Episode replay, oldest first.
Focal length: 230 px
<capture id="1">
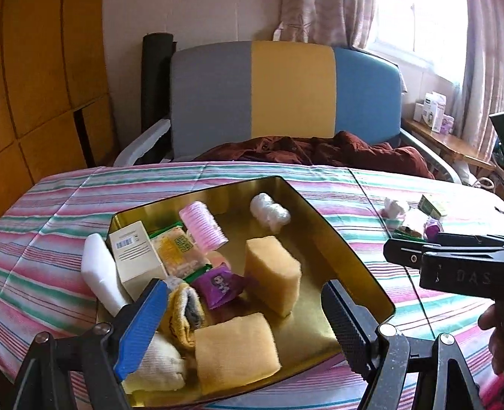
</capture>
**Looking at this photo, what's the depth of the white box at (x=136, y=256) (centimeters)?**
23.4 centimetres

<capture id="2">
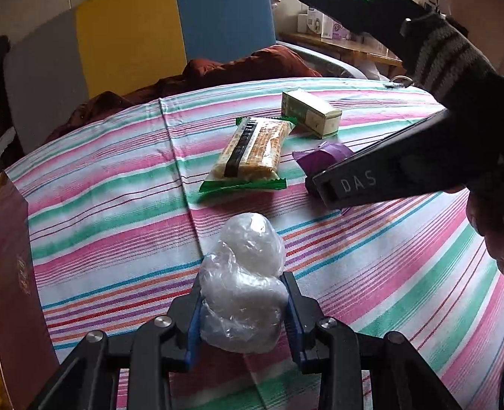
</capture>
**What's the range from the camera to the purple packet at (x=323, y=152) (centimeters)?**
15.7 centimetres

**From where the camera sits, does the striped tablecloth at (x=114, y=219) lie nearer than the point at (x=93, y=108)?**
yes

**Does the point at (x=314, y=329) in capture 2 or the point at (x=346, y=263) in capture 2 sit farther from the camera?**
the point at (x=346, y=263) in capture 2

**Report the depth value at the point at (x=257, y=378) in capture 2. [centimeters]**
8.6 centimetres

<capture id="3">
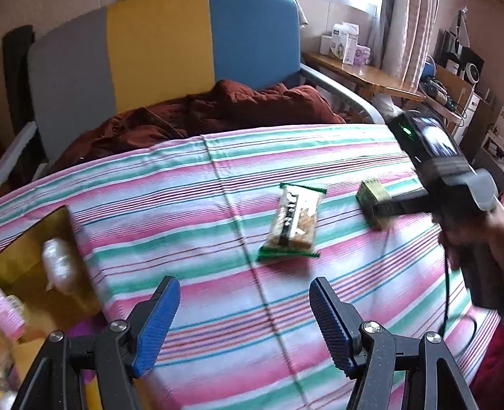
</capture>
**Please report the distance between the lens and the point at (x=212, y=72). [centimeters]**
75.2 centimetres

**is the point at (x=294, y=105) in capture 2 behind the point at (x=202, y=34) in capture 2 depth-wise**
no

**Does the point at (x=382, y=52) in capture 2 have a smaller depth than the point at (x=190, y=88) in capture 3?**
no

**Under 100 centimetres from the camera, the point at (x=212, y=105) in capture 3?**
yes

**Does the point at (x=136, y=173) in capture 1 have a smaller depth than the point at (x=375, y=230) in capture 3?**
no

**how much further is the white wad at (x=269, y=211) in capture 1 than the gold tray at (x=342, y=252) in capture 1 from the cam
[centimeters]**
6.8 centimetres

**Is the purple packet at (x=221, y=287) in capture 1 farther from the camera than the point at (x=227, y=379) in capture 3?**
yes

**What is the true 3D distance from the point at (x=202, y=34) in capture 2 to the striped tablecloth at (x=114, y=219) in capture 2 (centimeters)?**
81.7 centimetres

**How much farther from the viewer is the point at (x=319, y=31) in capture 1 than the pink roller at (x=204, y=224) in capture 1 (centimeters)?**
62.5 centimetres

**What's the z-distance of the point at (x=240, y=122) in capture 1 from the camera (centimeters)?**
98.1 centimetres

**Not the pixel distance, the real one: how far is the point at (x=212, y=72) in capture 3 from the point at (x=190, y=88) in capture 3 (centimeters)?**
10.0 centimetres

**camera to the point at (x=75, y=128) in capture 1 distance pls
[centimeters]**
85.4 centimetres

